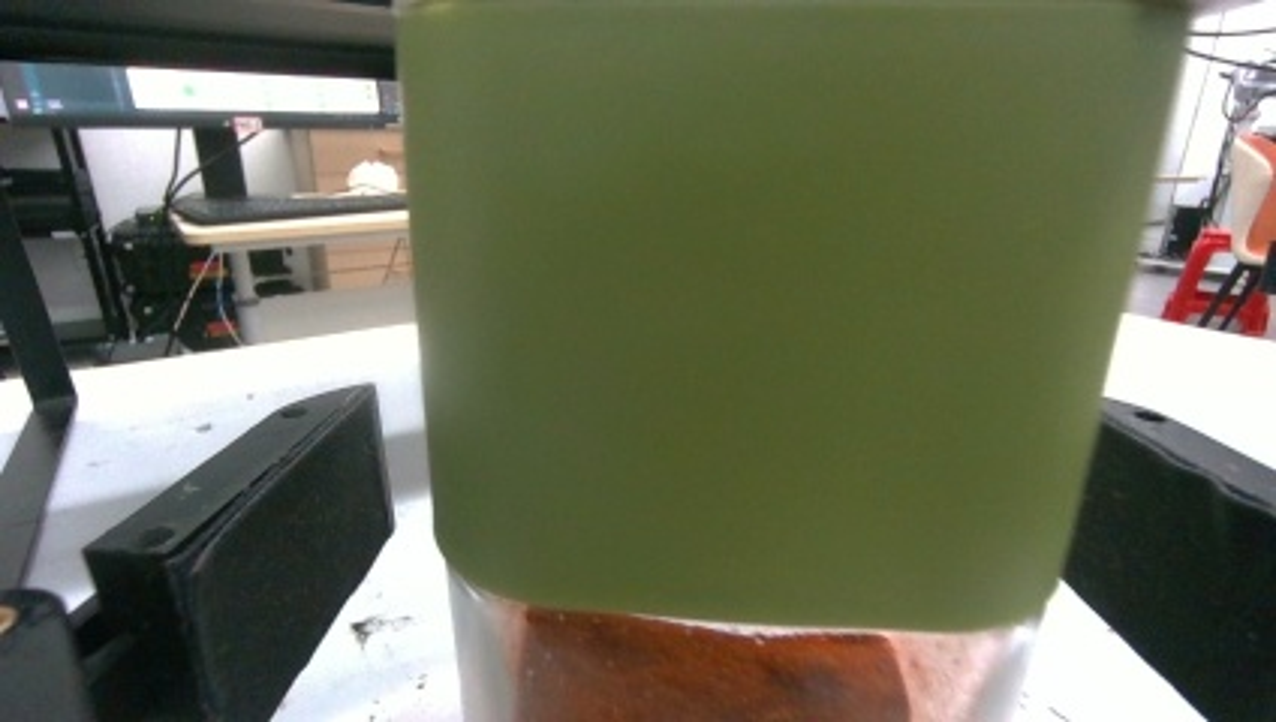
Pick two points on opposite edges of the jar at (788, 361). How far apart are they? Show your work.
True span ≈ 5.1 cm
Edges: (422, 361), (1108, 361)
Apparent span = 1108 - 422 = 686 px
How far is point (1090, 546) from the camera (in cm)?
8.0
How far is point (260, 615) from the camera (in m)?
0.06
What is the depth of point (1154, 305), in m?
3.43
